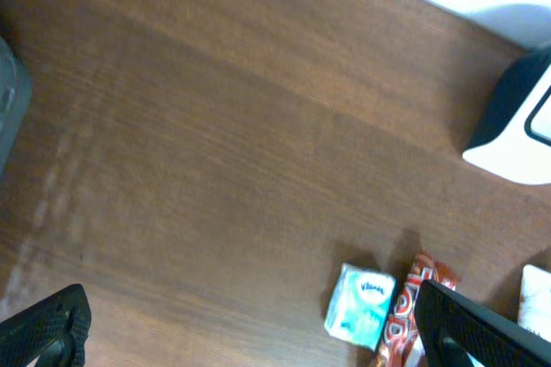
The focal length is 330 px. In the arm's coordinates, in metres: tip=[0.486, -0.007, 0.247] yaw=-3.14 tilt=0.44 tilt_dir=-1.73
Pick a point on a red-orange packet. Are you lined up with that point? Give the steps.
Red-orange packet: at (404, 347)
Going straight down, the gripper lands at: (235, 211)
Offset right in the image ≈ 0.176 m
Offset up in the image ≈ -0.137 m
Image right, in the arm's axes = (cos(yaw), sin(yaw)) = (cos(-3.14), sin(-3.14)) = (-1.000, -0.002)
Image up, in the arm's axes = (-sin(yaw), cos(yaw)) = (0.002, -1.000)
Move = offset right * image right + offset up * image up = 0.176 * (-1.000, -0.002) + (-0.137) * (0.002, -1.000) = (-0.176, 0.137) m
Target = tip + move = (0.486, -0.007) + (-0.176, 0.137) = (0.310, 0.130) m
Length of the move = sqrt((-0.176)^2 + 0.137^2) = 0.223 m
Lined up (within 0.02 m)? 0.223 >= 0.02, so no
